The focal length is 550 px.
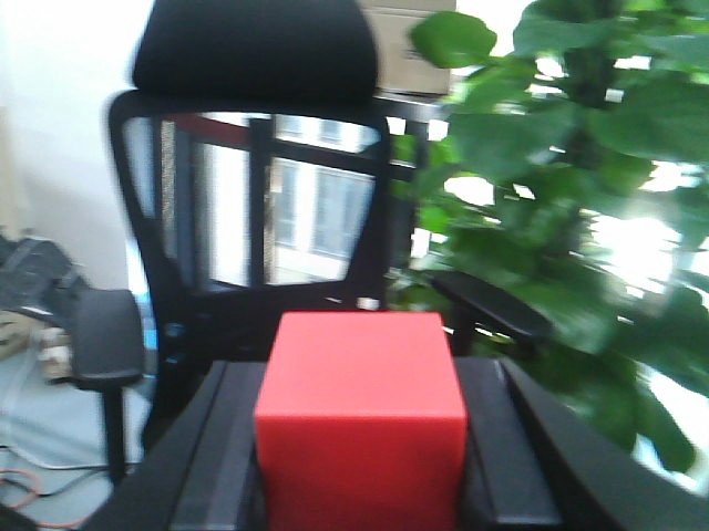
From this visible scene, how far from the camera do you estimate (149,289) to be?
2.837 feet

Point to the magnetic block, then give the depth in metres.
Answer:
(360, 426), 0.078 metres

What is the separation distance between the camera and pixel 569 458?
7.2 cm

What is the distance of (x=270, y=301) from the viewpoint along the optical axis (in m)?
0.992

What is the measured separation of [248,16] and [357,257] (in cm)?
44.8

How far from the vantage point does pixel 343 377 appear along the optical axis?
8.5 centimetres

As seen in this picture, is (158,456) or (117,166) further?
(117,166)

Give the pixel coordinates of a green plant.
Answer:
[576,221]

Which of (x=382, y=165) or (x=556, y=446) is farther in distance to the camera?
(x=382, y=165)

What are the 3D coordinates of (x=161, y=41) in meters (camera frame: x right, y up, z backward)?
(-0.277, 0.296, -0.795)

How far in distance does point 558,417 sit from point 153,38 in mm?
847

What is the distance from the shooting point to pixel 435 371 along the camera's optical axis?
8.6 cm

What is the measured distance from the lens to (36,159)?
6.256 feet

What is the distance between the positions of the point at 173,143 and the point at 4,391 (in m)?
1.288

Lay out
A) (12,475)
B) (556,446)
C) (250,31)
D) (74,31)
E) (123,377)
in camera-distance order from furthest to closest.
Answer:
(74,31) → (12,475) → (250,31) → (123,377) → (556,446)

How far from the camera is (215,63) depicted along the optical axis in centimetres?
82.8

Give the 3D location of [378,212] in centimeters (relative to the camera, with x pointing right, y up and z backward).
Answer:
(4.6, 6.1, -101.2)

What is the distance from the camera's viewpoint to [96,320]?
0.723 meters

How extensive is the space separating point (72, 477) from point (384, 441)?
154.7 cm
